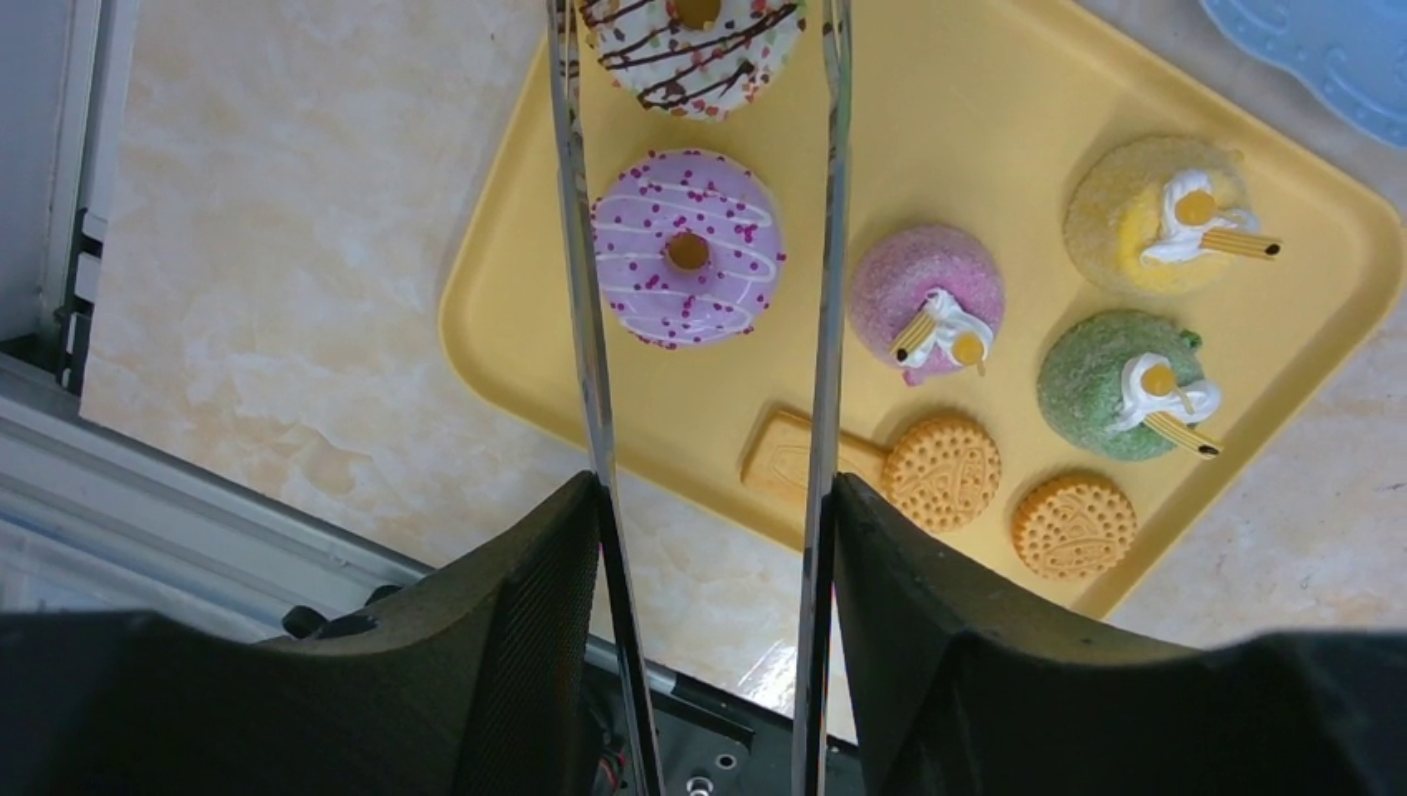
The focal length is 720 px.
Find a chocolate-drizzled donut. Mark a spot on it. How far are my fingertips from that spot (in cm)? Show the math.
Where the fingertips would meet: pixel (715, 491), depth ≈ 14.9 cm
Chocolate-drizzled donut: pixel (692, 48), depth ≈ 21.7 cm
Forward = object depth − fingertip depth = 21.7 − 14.9 = 6.8 cm
Right of the fingertips ≈ -0.7 cm
Down from the fingertips ≈ -12.6 cm
Distance = √(forward² + right² + down²) = √(6.8² + (-0.7)² + (-12.6)²) = 14.3 cm
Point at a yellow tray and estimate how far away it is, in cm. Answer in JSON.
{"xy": [929, 116], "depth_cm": 24.9}
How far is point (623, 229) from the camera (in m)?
0.237
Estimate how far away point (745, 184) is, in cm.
23.5
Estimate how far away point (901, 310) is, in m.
0.245
